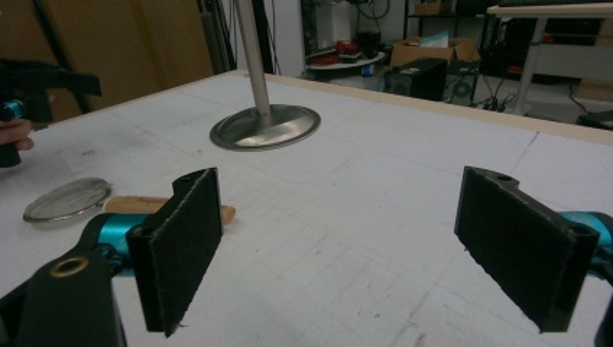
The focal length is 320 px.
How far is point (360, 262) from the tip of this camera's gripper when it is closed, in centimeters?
11.3

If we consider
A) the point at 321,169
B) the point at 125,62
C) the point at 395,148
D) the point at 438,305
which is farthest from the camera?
the point at 125,62

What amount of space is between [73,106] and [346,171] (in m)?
1.852

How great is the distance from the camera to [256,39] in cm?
36.7

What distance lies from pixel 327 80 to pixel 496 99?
1.447 metres

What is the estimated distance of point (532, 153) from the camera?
11.90 inches

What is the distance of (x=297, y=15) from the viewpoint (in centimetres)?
259.1

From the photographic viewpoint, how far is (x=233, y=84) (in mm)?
628

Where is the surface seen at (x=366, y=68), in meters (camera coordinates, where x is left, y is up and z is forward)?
(-0.580, 1.007, 3.031)

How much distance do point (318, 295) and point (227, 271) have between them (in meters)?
0.066

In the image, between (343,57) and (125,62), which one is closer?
(125,62)

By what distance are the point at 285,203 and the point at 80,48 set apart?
1769 mm

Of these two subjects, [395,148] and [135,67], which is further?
[135,67]

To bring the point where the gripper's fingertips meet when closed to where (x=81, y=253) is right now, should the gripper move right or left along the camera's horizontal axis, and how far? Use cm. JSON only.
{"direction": "left", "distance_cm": 5.3}

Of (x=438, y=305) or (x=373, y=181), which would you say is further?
(x=373, y=181)

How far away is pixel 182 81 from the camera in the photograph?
1.938 m

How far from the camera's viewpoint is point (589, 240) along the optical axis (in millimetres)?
61

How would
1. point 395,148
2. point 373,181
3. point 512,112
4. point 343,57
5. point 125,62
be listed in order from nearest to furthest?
point 373,181, point 395,148, point 125,62, point 512,112, point 343,57

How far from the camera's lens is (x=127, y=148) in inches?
16.11

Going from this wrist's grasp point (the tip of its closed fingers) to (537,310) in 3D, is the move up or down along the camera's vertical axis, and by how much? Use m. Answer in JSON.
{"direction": "down", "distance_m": 0.024}

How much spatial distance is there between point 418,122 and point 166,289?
1.232ft

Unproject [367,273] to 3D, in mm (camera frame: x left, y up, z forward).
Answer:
(-39, -65, 201)

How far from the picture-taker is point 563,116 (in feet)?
5.935

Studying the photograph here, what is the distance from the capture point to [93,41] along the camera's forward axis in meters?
1.549

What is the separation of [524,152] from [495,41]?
297.4cm

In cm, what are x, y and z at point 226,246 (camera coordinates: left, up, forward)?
(6.0, -5.5, 23.4)

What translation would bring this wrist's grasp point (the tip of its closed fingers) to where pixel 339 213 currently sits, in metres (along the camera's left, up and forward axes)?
(-0.018, -0.026, 0.142)
